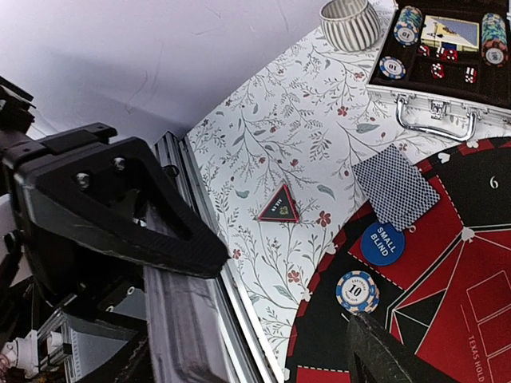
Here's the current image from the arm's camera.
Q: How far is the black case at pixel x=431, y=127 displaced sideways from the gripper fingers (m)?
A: Right: 0.213 m.
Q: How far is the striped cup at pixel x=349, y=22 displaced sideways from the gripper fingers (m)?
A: Right: 0.141 m.
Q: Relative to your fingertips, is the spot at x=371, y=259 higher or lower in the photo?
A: Higher.
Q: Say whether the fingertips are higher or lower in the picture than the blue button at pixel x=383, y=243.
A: Lower.
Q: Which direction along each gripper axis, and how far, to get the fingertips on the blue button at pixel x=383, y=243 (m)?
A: Right: 0.133 m, down: 0.076 m, forward: 0.149 m.
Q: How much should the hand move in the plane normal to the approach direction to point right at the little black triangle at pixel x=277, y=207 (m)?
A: Right: 0.027 m, down: 0.087 m.
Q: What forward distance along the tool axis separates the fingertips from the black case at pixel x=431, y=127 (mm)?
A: 222 mm.
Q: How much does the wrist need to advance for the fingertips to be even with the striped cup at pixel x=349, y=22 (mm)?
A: 355 mm.
